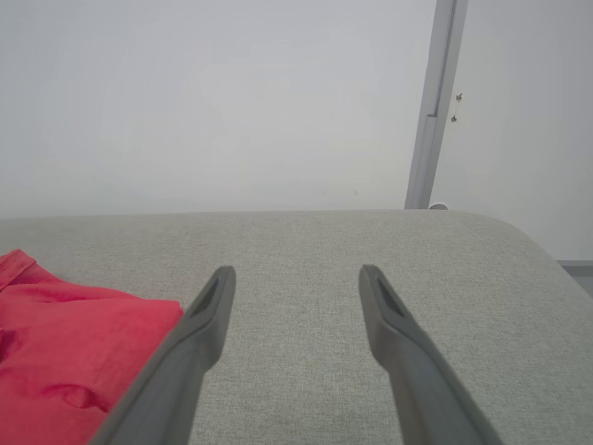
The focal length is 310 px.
Seen from the camera, point (340,217) lies at a depth of 417 mm.
From where the picture was taken, the garment @ (36,351) is about 185 mm away.
In terms of distance to the camera, between point (207,59) and the post @ (433,105) the larger belongs to the post @ (433,105).
The straight-line distance between point (515,366) and point (259,307) is 206 mm.
Looking through the camera, point (398,316) is about 82 mm away.
Measured point to point, the post @ (433,105) and point (207,59) are 416 mm apart.
